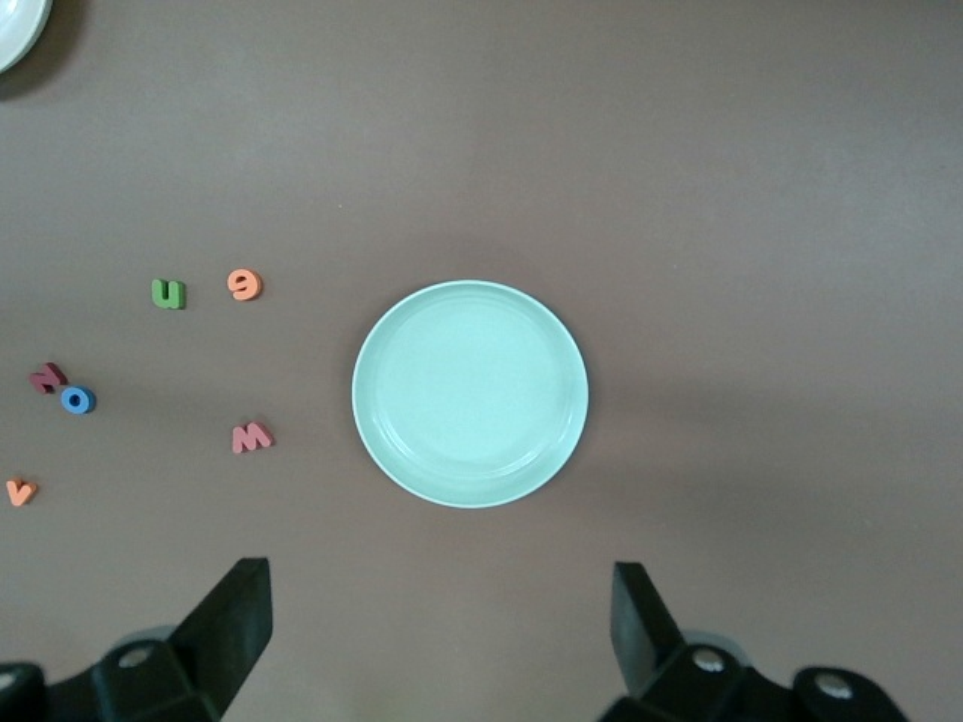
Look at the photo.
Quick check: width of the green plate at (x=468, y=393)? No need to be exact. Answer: 0.20 meters.
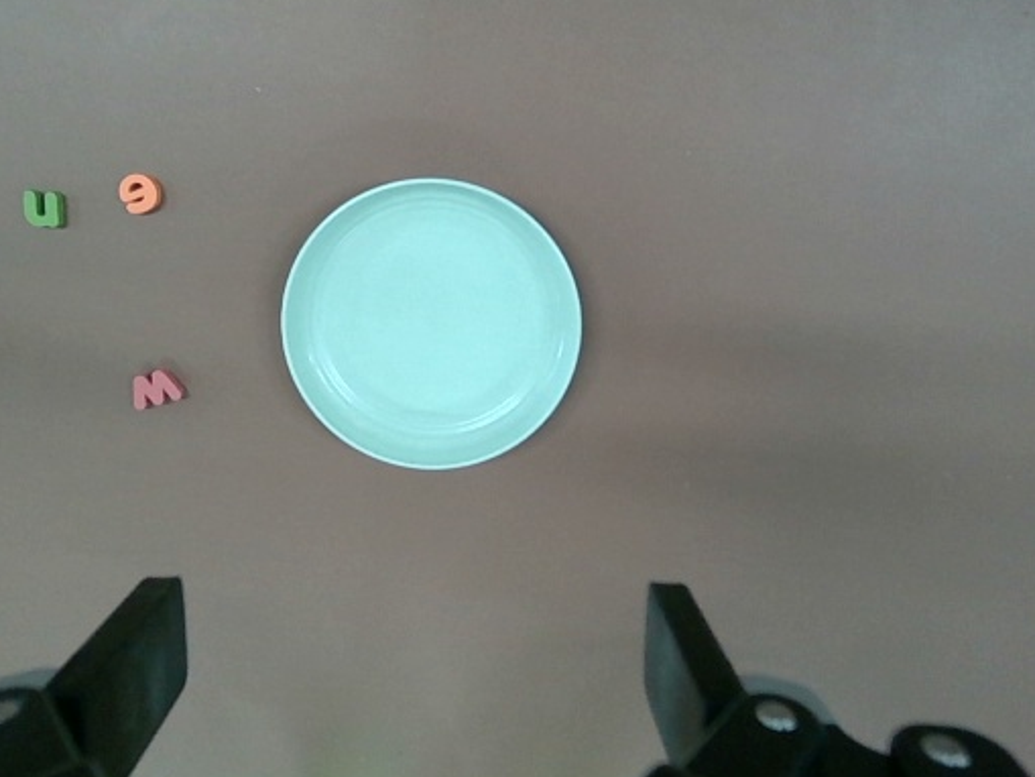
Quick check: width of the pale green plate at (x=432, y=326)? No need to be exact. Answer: 0.20 meters.
